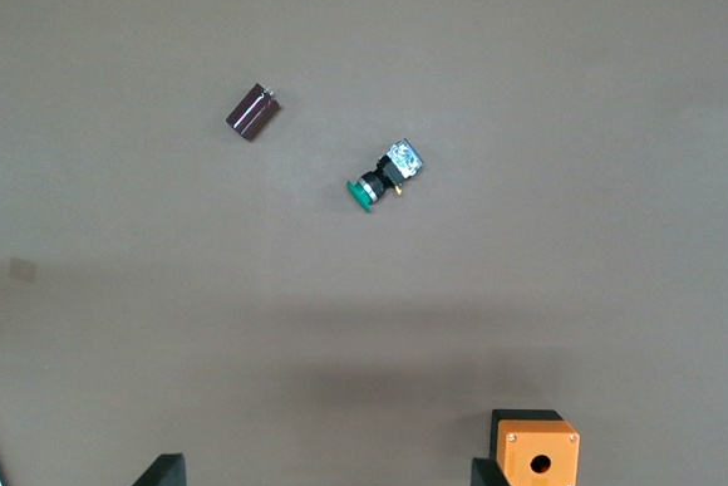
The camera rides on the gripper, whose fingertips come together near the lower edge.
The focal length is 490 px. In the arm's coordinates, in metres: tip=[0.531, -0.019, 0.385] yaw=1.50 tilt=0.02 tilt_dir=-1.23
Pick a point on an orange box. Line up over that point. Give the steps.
Orange box: at (532, 442)
Spot straight below the gripper: (358, 300)
Gap right in the picture ≈ 0.184 m
Gap up in the picture ≈ -0.144 m
Picture right, in the arm's axes = (cos(yaw), sin(yaw)) = (cos(1.50), sin(1.50)) = (0.071, 0.997)
Picture up, in the arm's axes = (-sin(yaw), cos(yaw)) = (-0.997, 0.071)
Move = gap right × picture right + gap up × picture up = 0.184 × (0.071, 0.997) + (-0.144) × (-0.997, 0.071) = (0.157, 0.173) m
New position = tip + move = (0.531, -0.019) + (0.157, 0.173) = (0.688, 0.154) m
Length of the move = √(0.157² + 0.173²) = 0.234 m
Already lined up (within 0.02 m)? 0.234 ≥ 0.02, so no
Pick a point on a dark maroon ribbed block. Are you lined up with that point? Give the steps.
Dark maroon ribbed block: at (259, 106)
Spot straight below the gripper: (358, 300)
Gap right in the picture ≈ -0.099 m
Gap up in the picture ≈ 0.207 m
Picture right, in the arm's axes = (cos(yaw), sin(yaw)) = (cos(1.50), sin(1.50)) = (0.071, 0.997)
Picture up, in the arm's axes = (-sin(yaw), cos(yaw)) = (-0.997, 0.071)
Move = gap right × picture right + gap up × picture up = -0.099 × (0.071, 0.997) + 0.207 × (-0.997, 0.071) = (-0.213, -0.084) m
New position = tip + move = (0.531, -0.019) + (-0.213, -0.084) = (0.318, -0.103) m
Length of the move = √((-0.213)² + (-0.084)²) = 0.229 m
Lined up (within 0.02 m)? 0.229 ≥ 0.02, so no
